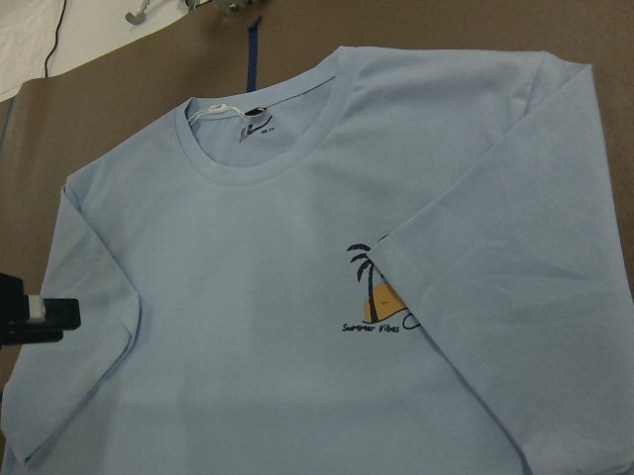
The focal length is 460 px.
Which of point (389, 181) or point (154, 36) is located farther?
point (154, 36)

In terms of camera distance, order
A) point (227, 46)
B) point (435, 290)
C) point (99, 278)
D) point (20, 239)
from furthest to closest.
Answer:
point (20, 239), point (227, 46), point (99, 278), point (435, 290)

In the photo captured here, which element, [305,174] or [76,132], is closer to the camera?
[305,174]

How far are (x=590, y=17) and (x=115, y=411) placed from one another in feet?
1.531

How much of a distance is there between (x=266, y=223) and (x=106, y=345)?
0.183m

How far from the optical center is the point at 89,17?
82.4cm

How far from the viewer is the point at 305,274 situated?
1.127 feet

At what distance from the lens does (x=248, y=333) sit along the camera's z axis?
1.140 feet

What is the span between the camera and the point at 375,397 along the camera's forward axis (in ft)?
0.959

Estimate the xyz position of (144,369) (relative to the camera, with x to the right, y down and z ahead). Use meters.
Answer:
(-0.144, 0.110, 0.378)

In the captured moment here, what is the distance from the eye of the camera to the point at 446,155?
326 millimetres

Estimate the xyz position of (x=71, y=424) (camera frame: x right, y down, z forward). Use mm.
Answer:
(-211, 162, 392)

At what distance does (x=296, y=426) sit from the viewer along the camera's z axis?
308 millimetres

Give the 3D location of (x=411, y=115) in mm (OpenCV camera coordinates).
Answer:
(71, -92, 350)

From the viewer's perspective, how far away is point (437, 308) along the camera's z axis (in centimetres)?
29.2

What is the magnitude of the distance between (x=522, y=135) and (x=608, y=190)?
64mm

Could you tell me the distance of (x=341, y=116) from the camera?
378 mm

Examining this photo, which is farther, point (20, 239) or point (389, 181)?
point (20, 239)

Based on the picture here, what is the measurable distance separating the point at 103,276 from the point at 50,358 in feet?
0.297

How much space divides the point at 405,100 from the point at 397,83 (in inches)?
0.73

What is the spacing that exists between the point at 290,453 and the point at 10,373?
0.316 m

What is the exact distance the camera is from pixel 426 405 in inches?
10.94

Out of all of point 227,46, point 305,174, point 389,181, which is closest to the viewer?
point 389,181
